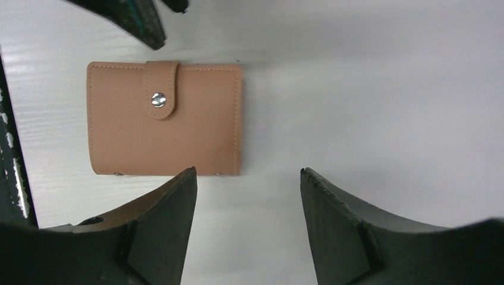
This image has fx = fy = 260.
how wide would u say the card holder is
I'd put it at 10.4 centimetres.
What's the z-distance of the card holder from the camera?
The card holder sits about 16.9 centimetres away.
